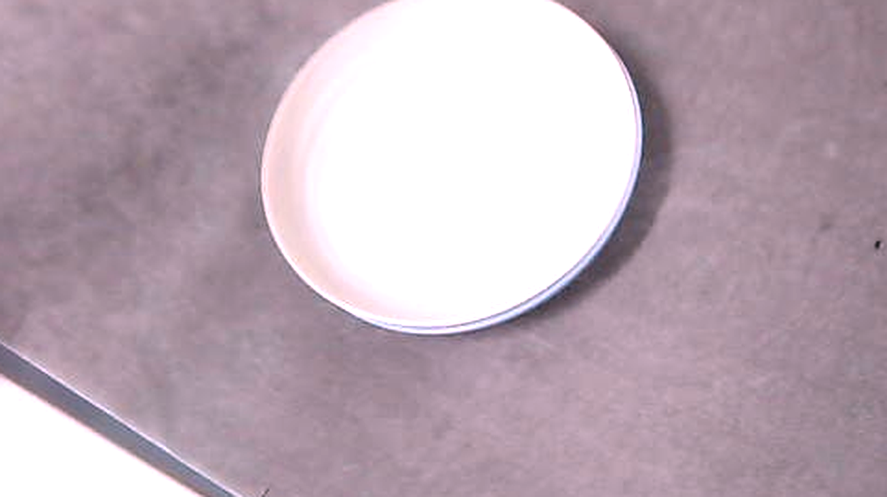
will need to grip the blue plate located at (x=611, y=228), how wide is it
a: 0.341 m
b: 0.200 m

b

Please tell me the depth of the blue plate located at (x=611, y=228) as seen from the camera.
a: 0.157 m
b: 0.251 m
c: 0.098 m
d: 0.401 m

d

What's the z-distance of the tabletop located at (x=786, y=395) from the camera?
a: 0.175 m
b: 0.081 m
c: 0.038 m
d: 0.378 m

d

